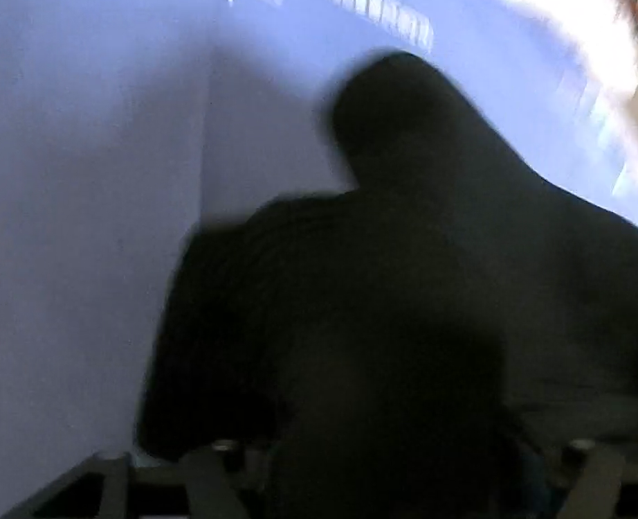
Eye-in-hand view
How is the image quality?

The image is blurry, with a very dark foreground and an overexposed top right corner.

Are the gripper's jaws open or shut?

Open

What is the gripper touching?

A large dark object sits between the gripper's jaws, but it is too dark and blurry to identify.

Pixel [35, 242] is less than 3in from camera, true? True or false?

False.

Which of pixel [118, 232] or pixel [213, 49] is the shorter distance from the camera?

Looks like pixel [118, 232].

In this image, is pixel [57, 7] over 20in away from the camera? True or false?

False.

At what distance from the camera does the spot at [78, 136] appear?

9.2in.

